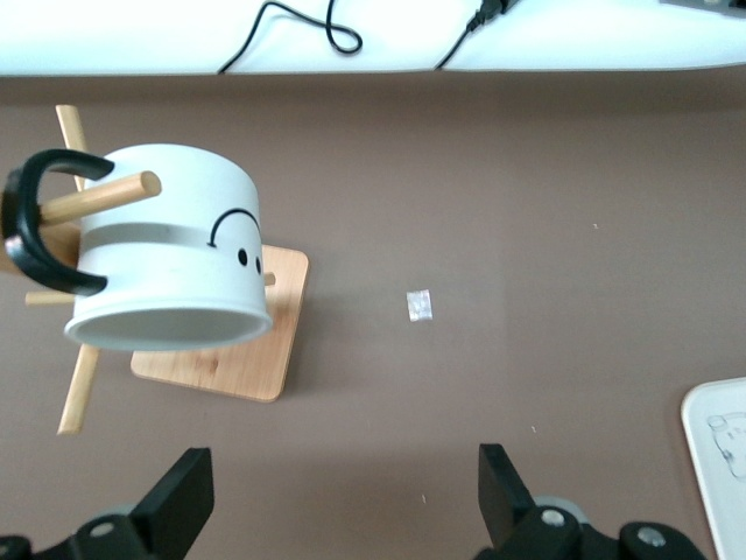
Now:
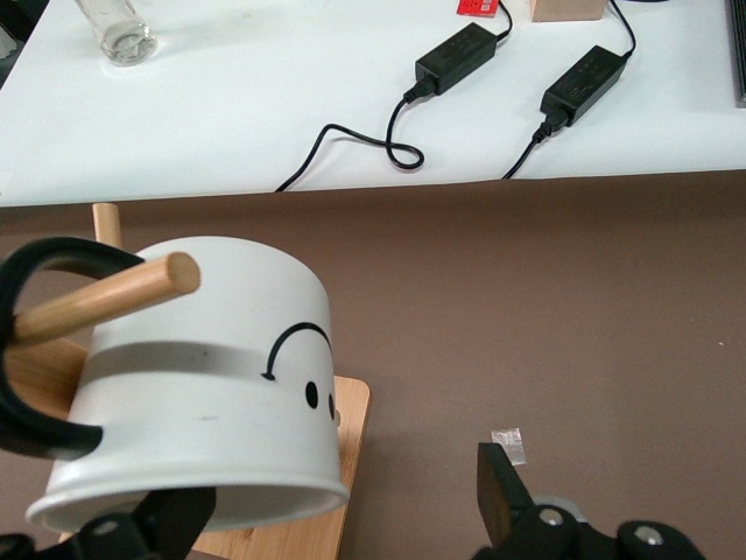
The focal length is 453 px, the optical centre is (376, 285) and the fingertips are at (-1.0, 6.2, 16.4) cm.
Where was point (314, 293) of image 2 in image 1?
[244, 186]
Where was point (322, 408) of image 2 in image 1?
[251, 266]
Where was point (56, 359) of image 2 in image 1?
[59, 234]
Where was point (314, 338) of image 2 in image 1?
[244, 219]
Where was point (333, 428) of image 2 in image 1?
[261, 279]
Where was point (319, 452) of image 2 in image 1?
[250, 292]
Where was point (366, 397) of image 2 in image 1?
[305, 265]
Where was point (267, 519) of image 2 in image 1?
[222, 341]
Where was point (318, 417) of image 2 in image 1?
[248, 271]
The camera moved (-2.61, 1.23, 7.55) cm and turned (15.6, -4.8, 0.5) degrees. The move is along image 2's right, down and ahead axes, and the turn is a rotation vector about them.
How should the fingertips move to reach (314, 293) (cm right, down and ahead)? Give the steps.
In image 1: (244, 186)
Lens distortion: small
With the camera's turn undone = (244, 186) rotated by (-15.6, 4.8, -0.5) degrees = (286, 313)
Disparity in x = 286 − 314 = -28 px
Pixels from centre = 286 − 376 = -90 px
Depth = (focal length × move right − pixels from centre × move ahead) ÷ disparity = (453 × (-2.61) − (-90) × 7.55) ÷ (-28) = (-1182.33 − (-679.5)) ÷ (-28) = -502.83 ÷ (-28) = 18.0 cm
Right of the camera = (x − centre x) × depth ÷ focal length = (314 − 376) × 18.0 ÷ 453 = -2.5 cm
Down from the camera = (y − centre y) × depth ÷ focal length = (293 − 285) × 18.0 ÷ 453 = 0.3 cm
Offset = (right, down, depth) − fingertips = (-2.5, 0.3, 18.0) − (-1.0, 6.2, 16.4) = (-1.5, -5.9, 1.6) cm
Would closing now pinch that exact spot? no
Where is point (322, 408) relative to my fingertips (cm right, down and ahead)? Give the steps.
In image 1: (251, 266)
Lens distortion: small
With the camera's turn undone = (251, 266) rotated by (-15.6, 4.8, -0.5) degrees = (289, 391)
Disparity in x = 289 − 322 = -33 px
Pixels from centre = 289 − 376 = -87 px
Depth = (focal length × move right − pixels from centre × move ahead) ÷ disparity = (453 × (-2.61) − (-87) × 7.55) ÷ (-33) = (-1182.33 − (-656.85)) ÷ (-33) = -525.48 ÷ (-33) = 15.9 cm
Right of the camera = (x − centre x) × depth ÷ focal length = (322 − 376) × 15.9 ÷ 453 = -1.9 cm
Down from the camera = (y − centre y) × depth ÷ focal length = (408 − 285) × 15.9 ÷ 453 = 4.3 cm
Offset = (right, down, depth) − fingertips = (-1.9, 4.3, 15.9) − (-1.0, 6.2, 16.4) = (-0.9, -1.9, -0.5) cm
Would closing now pinch that exact spot? no
